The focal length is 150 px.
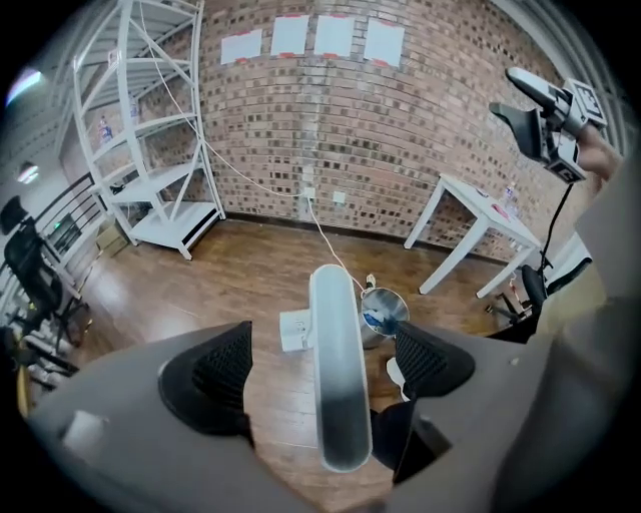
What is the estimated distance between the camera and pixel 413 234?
1.298 metres

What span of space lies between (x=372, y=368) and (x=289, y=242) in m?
1.081

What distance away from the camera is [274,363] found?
65.9 cm

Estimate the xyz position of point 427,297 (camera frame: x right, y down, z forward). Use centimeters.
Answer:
(81.9, 36.0, 103.4)

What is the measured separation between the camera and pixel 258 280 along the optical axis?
996 millimetres

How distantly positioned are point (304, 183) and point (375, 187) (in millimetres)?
548

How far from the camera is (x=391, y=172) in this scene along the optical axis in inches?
38.86

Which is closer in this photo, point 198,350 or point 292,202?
point 198,350

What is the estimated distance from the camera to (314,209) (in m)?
1.290

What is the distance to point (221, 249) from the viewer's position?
1.138 m

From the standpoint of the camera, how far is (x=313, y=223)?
138.5cm

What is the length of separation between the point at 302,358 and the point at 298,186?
117.7 centimetres

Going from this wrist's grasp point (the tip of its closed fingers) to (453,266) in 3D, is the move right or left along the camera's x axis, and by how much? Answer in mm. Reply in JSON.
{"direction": "right", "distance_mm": 822}

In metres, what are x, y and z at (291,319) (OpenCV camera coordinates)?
(-0.179, 0.385, 0.810)

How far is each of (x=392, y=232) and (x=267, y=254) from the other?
1.132 m

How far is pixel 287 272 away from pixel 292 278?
64 millimetres

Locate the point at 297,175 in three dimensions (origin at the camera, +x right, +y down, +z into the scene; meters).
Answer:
(-0.196, -0.586, 1.088)

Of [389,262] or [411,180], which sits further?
[389,262]

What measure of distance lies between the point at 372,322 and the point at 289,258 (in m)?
0.746

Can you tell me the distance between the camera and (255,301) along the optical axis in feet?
2.903

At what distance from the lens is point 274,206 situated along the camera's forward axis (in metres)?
1.303

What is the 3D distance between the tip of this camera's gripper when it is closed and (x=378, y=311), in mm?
866

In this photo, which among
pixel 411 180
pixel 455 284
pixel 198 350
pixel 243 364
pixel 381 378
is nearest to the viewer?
pixel 198 350

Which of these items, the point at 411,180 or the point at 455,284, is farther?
the point at 455,284

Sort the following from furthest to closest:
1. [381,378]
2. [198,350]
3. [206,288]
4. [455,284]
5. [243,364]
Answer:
[455,284], [206,288], [381,378], [243,364], [198,350]

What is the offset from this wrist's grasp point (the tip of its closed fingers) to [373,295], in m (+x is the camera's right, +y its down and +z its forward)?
(0.254, 0.176, 0.651)

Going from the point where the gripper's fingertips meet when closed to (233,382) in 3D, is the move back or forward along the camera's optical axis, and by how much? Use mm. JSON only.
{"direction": "back", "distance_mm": 51}
